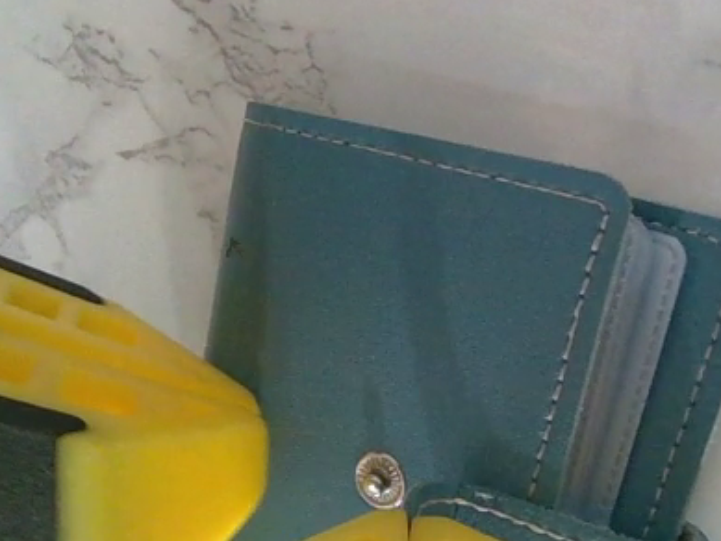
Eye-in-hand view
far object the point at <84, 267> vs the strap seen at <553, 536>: The point at <84, 267>.
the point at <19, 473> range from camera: 82 mm.
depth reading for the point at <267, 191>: 121 mm.
